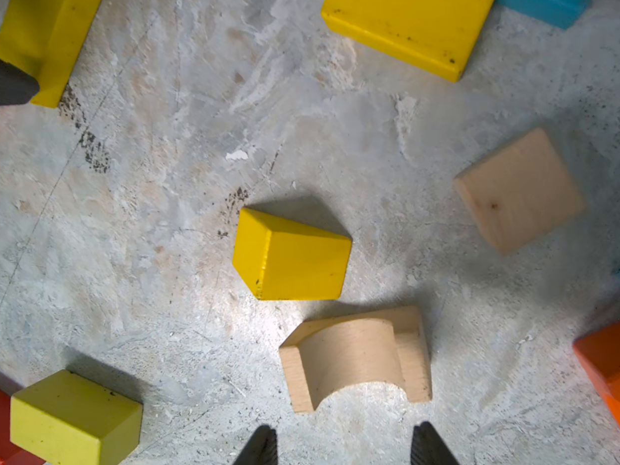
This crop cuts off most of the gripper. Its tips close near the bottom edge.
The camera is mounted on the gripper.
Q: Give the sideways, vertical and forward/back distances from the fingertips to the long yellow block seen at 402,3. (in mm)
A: right 24, up 109, forward 88
